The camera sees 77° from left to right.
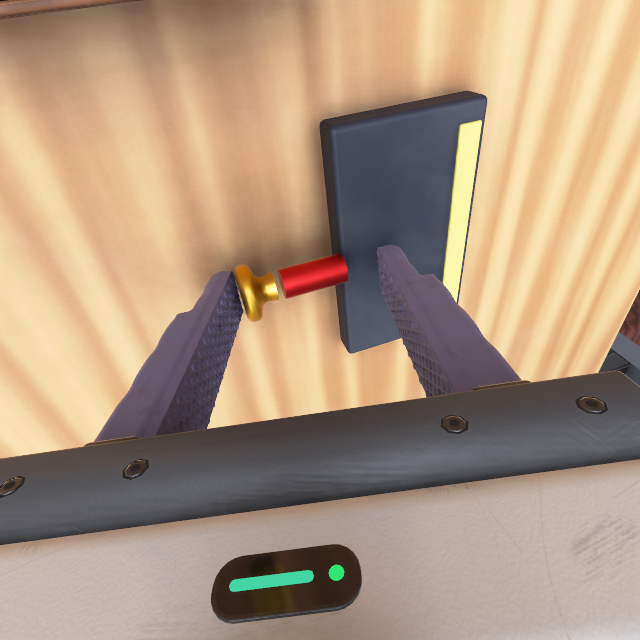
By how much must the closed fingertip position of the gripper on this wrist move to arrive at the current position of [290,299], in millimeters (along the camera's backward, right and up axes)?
(-35, -12, -8)

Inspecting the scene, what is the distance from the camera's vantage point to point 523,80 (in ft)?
0.679

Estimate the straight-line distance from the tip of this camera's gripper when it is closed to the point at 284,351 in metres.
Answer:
0.074

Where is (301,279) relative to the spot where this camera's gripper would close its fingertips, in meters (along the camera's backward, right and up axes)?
(0.003, -0.003, 0.000)

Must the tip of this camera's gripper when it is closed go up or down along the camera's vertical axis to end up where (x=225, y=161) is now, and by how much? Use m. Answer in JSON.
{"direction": "up", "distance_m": 0.052}

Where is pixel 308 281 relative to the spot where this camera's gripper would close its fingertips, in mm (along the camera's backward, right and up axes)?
(2, 0, -1)

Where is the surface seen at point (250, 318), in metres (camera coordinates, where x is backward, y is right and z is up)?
(-0.201, -0.035, 0.001)

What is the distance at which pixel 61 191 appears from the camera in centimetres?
17.1

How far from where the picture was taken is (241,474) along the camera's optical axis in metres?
0.069

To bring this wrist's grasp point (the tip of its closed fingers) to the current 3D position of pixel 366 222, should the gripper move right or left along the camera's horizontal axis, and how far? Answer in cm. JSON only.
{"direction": "right", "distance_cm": 3.0}

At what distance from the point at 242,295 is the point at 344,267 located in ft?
0.179

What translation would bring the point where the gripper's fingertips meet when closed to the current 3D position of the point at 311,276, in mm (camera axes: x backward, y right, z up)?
(2, 2, 2)

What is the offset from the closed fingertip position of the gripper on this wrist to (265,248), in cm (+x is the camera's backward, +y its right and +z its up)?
(-1.0, -2.3, 1.8)

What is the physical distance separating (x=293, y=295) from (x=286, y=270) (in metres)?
0.013

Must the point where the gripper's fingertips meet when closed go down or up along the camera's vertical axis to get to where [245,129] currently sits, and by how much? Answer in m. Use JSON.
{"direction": "up", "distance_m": 0.065}

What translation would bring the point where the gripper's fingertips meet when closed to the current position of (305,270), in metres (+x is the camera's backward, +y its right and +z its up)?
(0.002, -0.001, 0.005)

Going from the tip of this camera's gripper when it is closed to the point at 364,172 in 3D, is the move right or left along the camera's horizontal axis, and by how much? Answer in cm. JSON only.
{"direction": "right", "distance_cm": 2.7}

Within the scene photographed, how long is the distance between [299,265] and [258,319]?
0.035 meters

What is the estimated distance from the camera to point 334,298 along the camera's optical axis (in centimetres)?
25.3

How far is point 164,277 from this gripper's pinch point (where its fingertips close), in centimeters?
7.5
